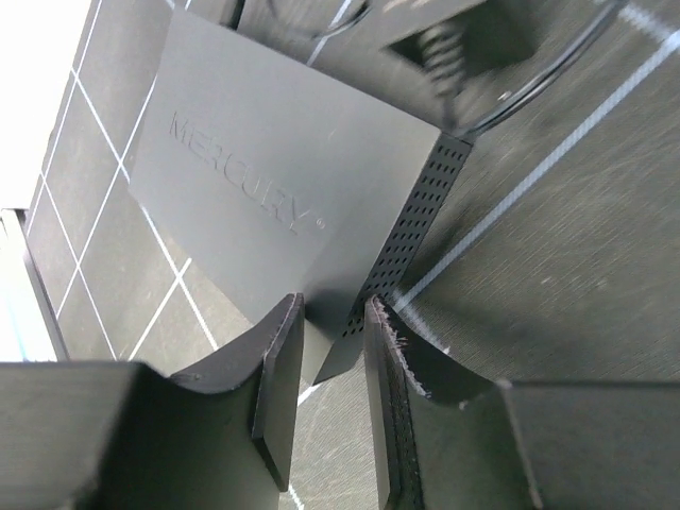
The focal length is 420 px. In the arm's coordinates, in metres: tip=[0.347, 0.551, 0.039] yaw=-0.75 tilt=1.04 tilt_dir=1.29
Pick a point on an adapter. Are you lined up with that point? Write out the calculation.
Adapter: at (293, 183)
Spot straight below the gripper: (333, 304)
Error right in the picture ≈ -0.013 m
Error up in the picture ≈ 0.044 m
Picture right, in the arm's axes = (cos(yaw), sin(yaw)) = (cos(-0.75), sin(-0.75)) = (0.732, -0.682)
Picture up, in the arm's axes = (-sin(yaw), cos(yaw)) = (0.682, 0.732)
Move = error right * picture right + error up * picture up = -0.013 * (0.732, -0.682) + 0.044 * (0.682, 0.732) = (0.020, 0.041) m
Goal = tip + move = (0.347, 0.551) + (0.020, 0.041) = (0.367, 0.592) m
Distance to move = sqrt(0.020^2 + 0.041^2) = 0.046 m
Lined up (within 0.02 m)? 0.046 >= 0.02, so no
